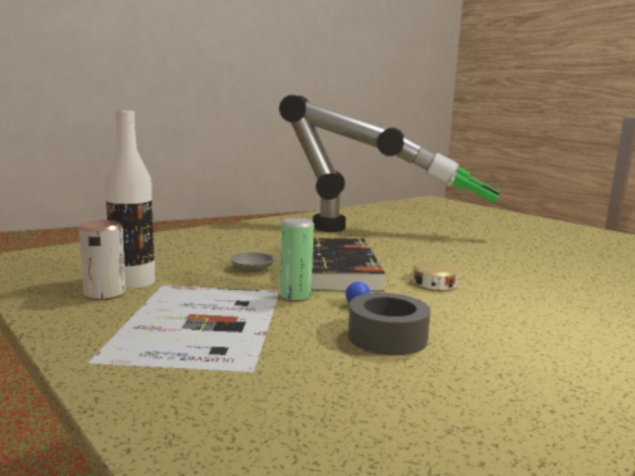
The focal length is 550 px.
Prompt: So is the can at (296, 259) further from the camera than 2 m, would you say?
(a) No (b) Yes
Response: a

Prompt: distance camera the book at (345, 264)
(a) 1.606 m (b) 1.028 m
Response: b

Prompt: Do you think the bowl at (252, 259) or pixel (509, 250) is closer to the camera?
(a) pixel (509, 250) (b) the bowl at (252, 259)
Response: b

Prompt: Need to know the nearer one: pixel (311, 155) or the bottle at (131, 204).
(a) the bottle at (131, 204) (b) pixel (311, 155)
Response: a

Prompt: In this picture, how far from the camera is pixel (223, 359)?
(a) 0.173 m (b) 0.445 m (c) 0.714 m (d) 0.277 m
Response: c

Prompt: Pixel (257, 314) is how far from the camera?
(a) 1.584 m (b) 0.865 m
Response: b

